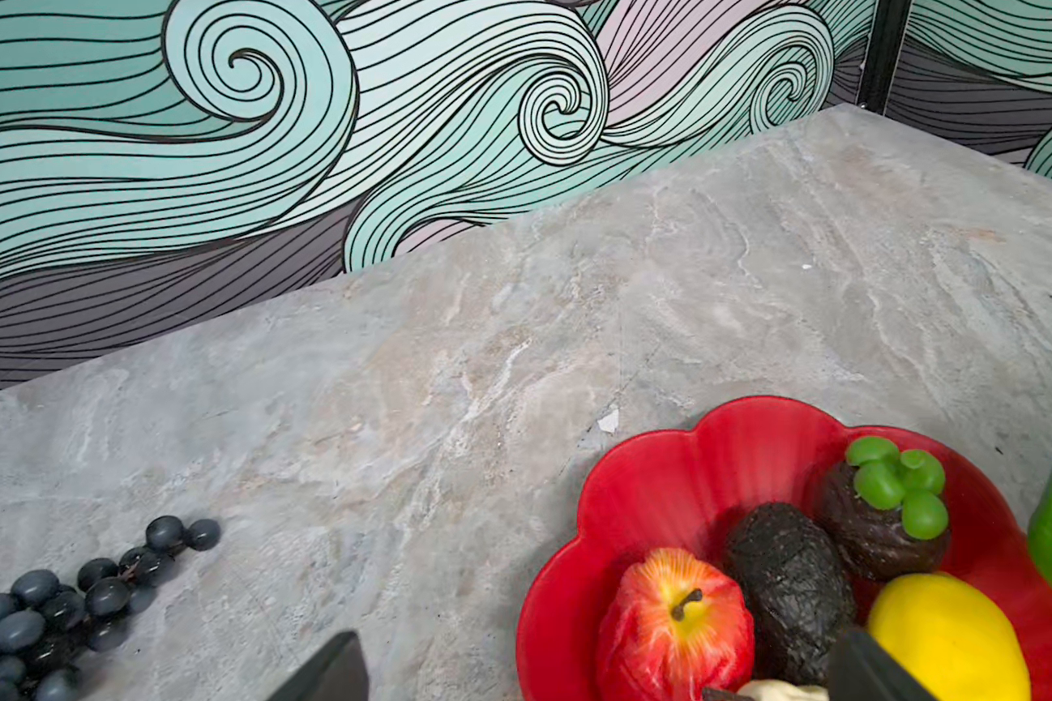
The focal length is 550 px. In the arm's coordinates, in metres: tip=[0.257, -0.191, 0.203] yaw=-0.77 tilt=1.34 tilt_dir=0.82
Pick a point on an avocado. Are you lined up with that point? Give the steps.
Avocado: pixel (783, 559)
Spot straight below the gripper: below the picture
Offset right in the picture ≈ 0.078 m
Offset up in the picture ≈ 0.091 m
Picture right, in the arm's axes = (cos(yaw), sin(yaw)) = (cos(-0.77), sin(-0.77)) = (0.718, -0.696)
Picture up, in the arm's axes = (-sin(yaw), cos(yaw)) = (0.696, 0.718)
Move = offset right × picture right + offset up × picture up = 0.078 × (0.718, -0.696) + 0.091 × (0.696, 0.718) = (0.119, 0.011) m
Goal = tip + move = (0.257, -0.191) + (0.119, 0.011) = (0.376, -0.180) m
Length of the move = √(0.119² + 0.011²) = 0.120 m
Lined up (within 0.02 m)? 0.120 ≥ 0.02, so no
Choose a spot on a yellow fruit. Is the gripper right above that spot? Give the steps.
Yellow fruit: pixel (934, 623)
Spot straight below the gripper: below the picture
Offset right in the picture ≈ 0.130 m
Offset up in the picture ≈ 0.060 m
Picture right, in the arm's axes = (cos(yaw), sin(yaw)) = (cos(-0.77), sin(-0.77)) = (0.718, -0.696)
Picture up, in the arm's axes = (-sin(yaw), cos(yaw)) = (0.696, 0.718)
Move = offset right × picture right + offset up × picture up = 0.130 × (0.718, -0.696) + 0.060 × (0.696, 0.718) = (0.135, -0.047) m
Goal = tip + move = (0.257, -0.191) + (0.135, -0.047) = (0.392, -0.238) m
Length of the move = √(0.135² + (-0.047)²) = 0.143 m
Lined up (within 0.02 m)? 0.143 ≥ 0.02, so no
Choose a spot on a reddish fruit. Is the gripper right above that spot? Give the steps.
Reddish fruit: pixel (675, 637)
Spot straight below the gripper: below the picture
Offset right in the picture ≈ 0.024 m
Offset up in the picture ≈ 0.055 m
Picture right, in the arm's axes = (cos(yaw), sin(yaw)) = (cos(-0.77), sin(-0.77)) = (0.718, -0.696)
Picture up, in the arm's axes = (-sin(yaw), cos(yaw)) = (0.696, 0.718)
Move = offset right × picture right + offset up × picture up = 0.024 × (0.718, -0.696) + 0.055 × (0.696, 0.718) = (0.056, 0.023) m
Goal = tip + move = (0.257, -0.191) + (0.056, 0.023) = (0.313, -0.168) m
Length of the move = √(0.056² + 0.023²) = 0.061 m
Lined up (within 0.02 m)? 0.061 ≥ 0.02, so no
